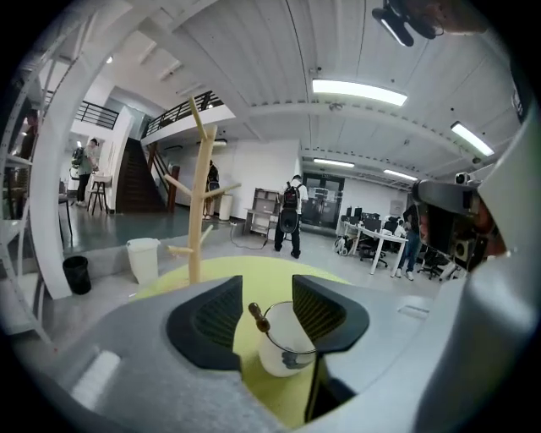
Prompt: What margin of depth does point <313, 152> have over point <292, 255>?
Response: Approximately 1.26 m

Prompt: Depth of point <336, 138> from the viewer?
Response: Approximately 2.83 m

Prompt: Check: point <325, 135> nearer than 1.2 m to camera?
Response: No

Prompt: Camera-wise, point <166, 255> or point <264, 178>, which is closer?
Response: Point <166, 255>

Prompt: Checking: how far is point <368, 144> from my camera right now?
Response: Approximately 2.60 m

